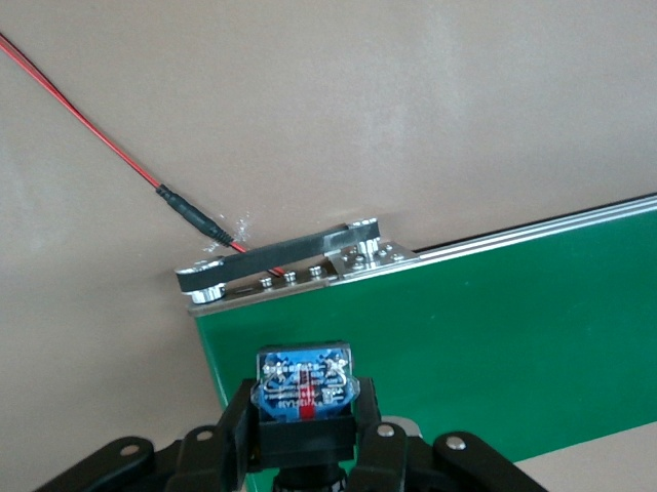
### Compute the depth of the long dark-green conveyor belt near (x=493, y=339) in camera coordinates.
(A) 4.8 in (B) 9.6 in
(B)

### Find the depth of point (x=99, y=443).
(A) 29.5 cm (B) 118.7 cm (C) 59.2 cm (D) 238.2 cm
(A)

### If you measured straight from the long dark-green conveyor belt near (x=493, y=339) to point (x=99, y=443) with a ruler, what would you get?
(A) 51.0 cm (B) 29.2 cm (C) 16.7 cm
(B)

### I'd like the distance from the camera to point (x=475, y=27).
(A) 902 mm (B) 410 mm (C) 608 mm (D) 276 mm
(D)

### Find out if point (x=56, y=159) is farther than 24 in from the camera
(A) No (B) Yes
(A)

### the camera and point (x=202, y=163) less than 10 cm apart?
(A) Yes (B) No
(B)

